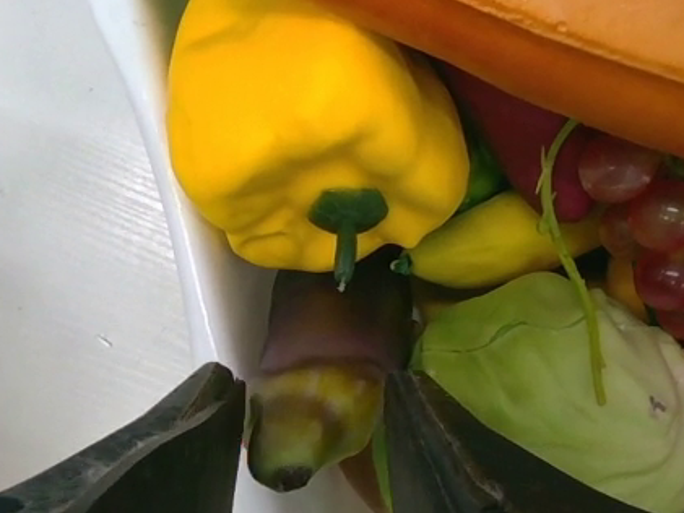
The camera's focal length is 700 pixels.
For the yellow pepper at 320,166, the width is 3.2 inches.
